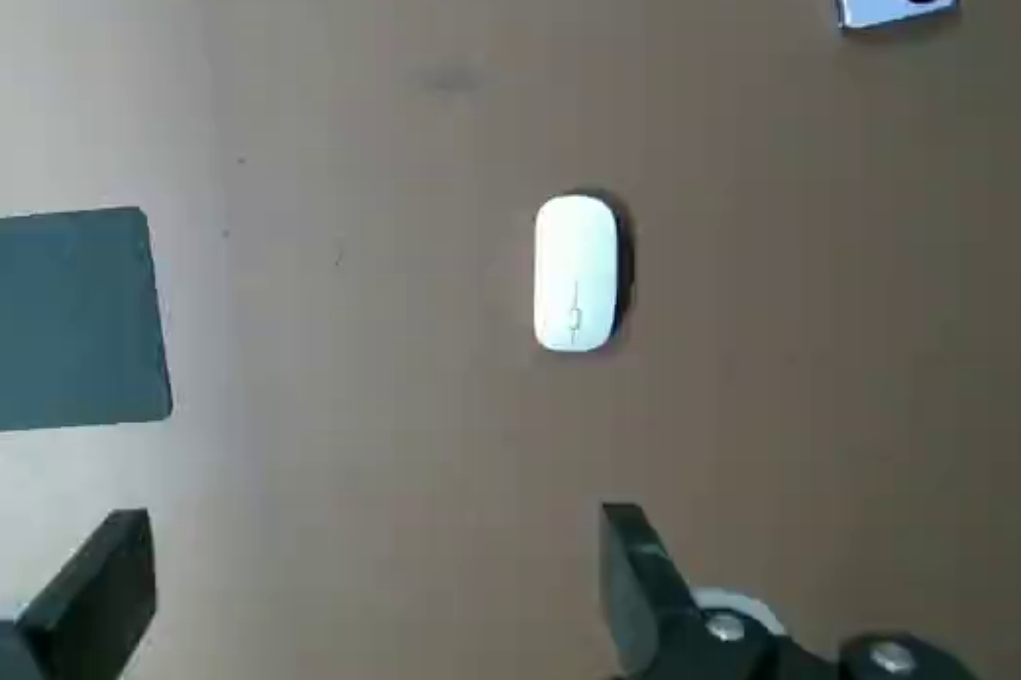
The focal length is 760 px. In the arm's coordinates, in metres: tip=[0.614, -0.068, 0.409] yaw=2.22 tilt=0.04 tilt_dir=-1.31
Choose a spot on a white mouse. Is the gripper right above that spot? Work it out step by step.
White mouse: pixel (576, 226)
Spot straight below the gripper: (435, 263)
Gap right in the picture ≈ 0.099 m
Gap up in the picture ≈ 0.028 m
Picture right, in the arm's axes = (cos(yaw), sin(yaw)) = (cos(2.22), sin(2.22)) = (-0.605, 0.797)
Picture up, in the arm's axes = (-sin(yaw), cos(yaw)) = (-0.797, -0.605)
Move = gap right × picture right + gap up × picture up = 0.099 × (-0.605, 0.797) + 0.028 × (-0.797, -0.605) = (-0.082, 0.062) m
Goal = tip + move = (0.614, -0.068) + (-0.082, 0.062) = (0.532, -0.006) m
Distance to move = √((-0.082)² + 0.062²) = 0.103 m
Lined up (within 0.02 m)? 0.103 ≥ 0.02, so no
